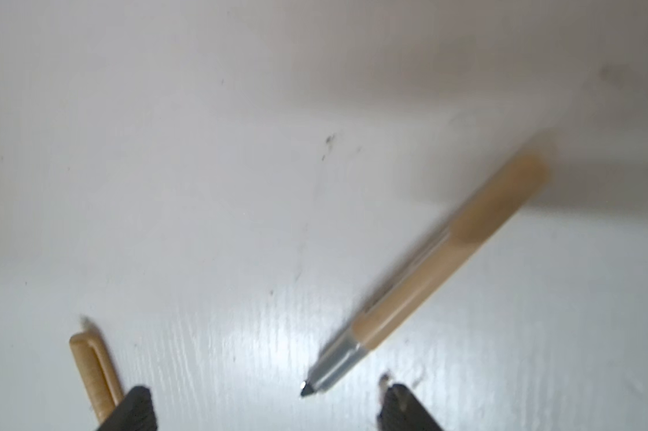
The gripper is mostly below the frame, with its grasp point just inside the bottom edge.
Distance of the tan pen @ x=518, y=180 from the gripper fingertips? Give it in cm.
9.4 cm
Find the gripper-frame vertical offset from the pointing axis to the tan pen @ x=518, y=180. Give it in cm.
up by 3.7 cm
